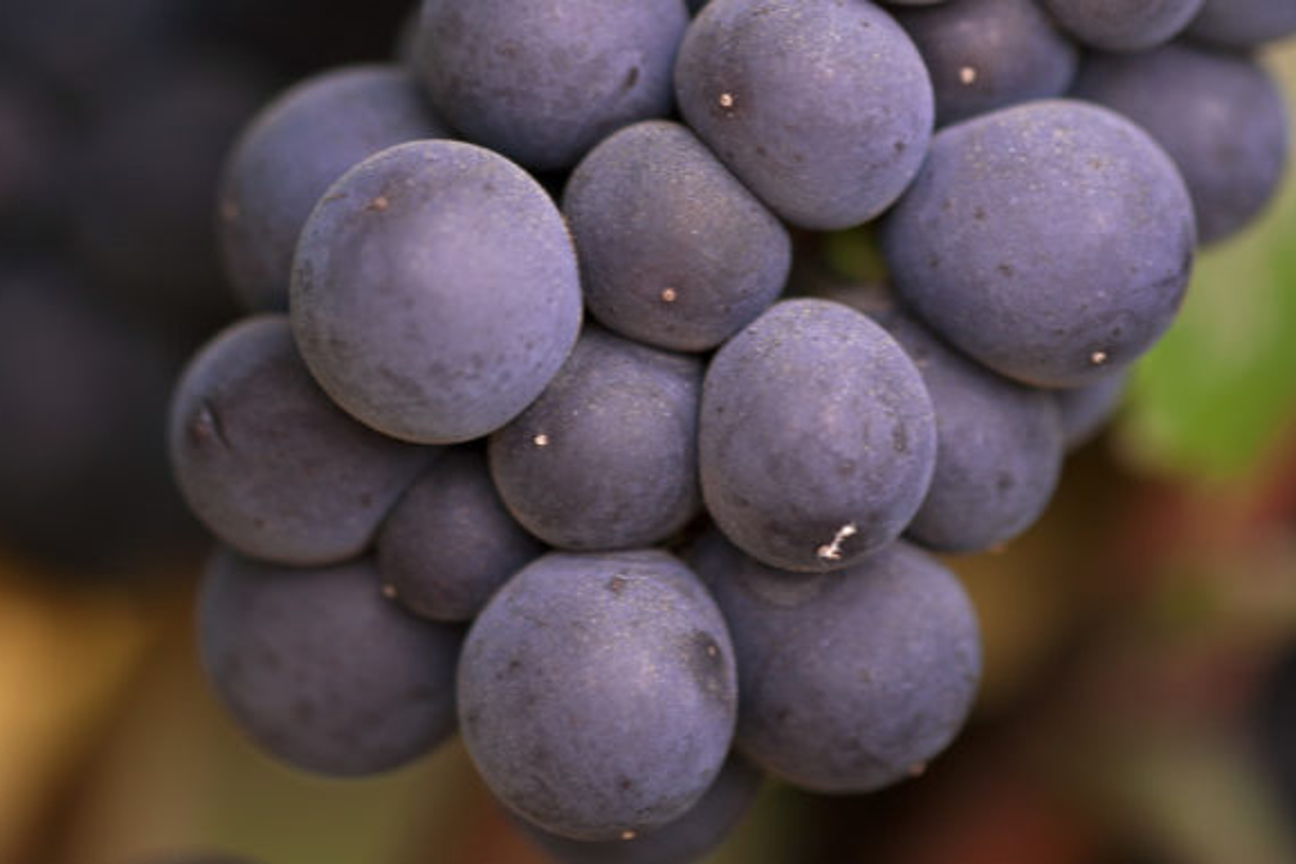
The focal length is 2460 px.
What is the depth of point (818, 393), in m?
0.117
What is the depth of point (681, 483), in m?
0.122
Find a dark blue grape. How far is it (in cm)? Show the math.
Position in the image: (1045, 241)
Edge pixels: (883, 234), (1193, 247)
Size in pixels = √((1193 − 883)² + (247 − 234)²) = 310 px
Physical size ≈ 1.6 cm
Distance from the camera = focal length × physical size / size in pixels = 2460 × 1.6 / 310 = 12.7 cm
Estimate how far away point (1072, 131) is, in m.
0.124
